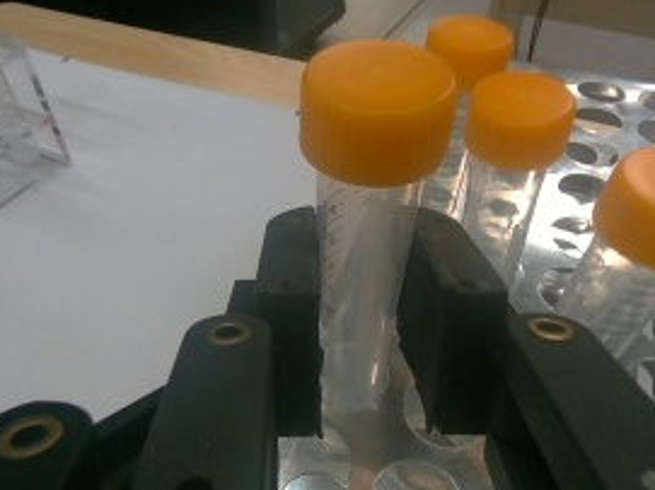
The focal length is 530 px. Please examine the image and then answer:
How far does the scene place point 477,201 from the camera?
4.75 inches

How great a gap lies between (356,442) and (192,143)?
0.251 metres

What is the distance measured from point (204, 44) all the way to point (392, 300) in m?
0.437

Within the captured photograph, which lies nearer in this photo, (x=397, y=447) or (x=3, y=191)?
(x=397, y=447)

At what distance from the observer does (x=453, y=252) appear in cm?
8.6

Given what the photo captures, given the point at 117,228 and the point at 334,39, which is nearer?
the point at 117,228

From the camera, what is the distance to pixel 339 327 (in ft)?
0.300

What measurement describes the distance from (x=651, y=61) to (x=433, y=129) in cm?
225.4

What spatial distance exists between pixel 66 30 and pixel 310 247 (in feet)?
1.673

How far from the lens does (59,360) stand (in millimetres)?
213

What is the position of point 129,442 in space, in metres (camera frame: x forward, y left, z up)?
(0.067, 0.026, -0.026)

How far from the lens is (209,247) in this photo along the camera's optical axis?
25.9 centimetres

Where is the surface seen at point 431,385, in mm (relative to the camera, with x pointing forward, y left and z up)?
(81, -16, -22)

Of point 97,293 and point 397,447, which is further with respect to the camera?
point 97,293

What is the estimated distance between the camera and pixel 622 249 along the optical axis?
0.089 metres

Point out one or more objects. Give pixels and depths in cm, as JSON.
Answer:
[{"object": "perforated metal tube rack", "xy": [644, 124], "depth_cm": 20.2}, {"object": "orange-capped tube", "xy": [366, 228], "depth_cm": 7.2}]

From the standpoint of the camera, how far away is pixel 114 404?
0.199m

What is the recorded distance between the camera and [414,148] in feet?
0.196
